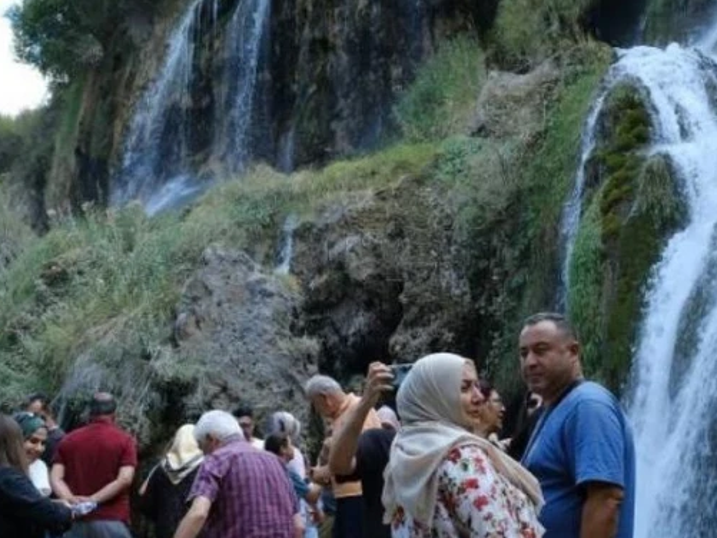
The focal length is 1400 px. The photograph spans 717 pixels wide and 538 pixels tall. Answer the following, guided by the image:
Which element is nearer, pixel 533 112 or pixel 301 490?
pixel 301 490

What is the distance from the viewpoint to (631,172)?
15.2 m

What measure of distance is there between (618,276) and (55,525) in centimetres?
874

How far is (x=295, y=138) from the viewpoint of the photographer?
28.5m

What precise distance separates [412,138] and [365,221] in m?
4.65

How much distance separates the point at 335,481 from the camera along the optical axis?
21.2ft

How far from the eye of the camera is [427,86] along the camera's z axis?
84.0ft

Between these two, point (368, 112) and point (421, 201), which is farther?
point (368, 112)

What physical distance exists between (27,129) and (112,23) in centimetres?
846

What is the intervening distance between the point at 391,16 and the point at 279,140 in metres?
3.44

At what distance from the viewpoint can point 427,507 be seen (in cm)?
414

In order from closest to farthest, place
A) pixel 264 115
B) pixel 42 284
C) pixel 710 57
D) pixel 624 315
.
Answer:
1. pixel 624 315
2. pixel 710 57
3. pixel 42 284
4. pixel 264 115

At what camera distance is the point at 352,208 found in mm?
20315

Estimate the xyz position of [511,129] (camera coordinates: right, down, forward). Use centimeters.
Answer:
(208, -190, 1952)

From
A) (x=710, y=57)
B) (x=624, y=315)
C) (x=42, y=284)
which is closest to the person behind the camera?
(x=624, y=315)

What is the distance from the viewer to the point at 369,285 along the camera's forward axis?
19.3 metres

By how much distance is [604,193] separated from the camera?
50.2 ft

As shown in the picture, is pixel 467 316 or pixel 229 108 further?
pixel 229 108

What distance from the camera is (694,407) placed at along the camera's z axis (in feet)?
40.8

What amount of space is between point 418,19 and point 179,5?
9.95 m

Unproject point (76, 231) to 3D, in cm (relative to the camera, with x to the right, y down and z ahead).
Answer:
(-503, -68, 2484)

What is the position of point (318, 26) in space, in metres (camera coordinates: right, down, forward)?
(-0.83, -4.94, 28.81)

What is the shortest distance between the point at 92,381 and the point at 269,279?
8.99ft
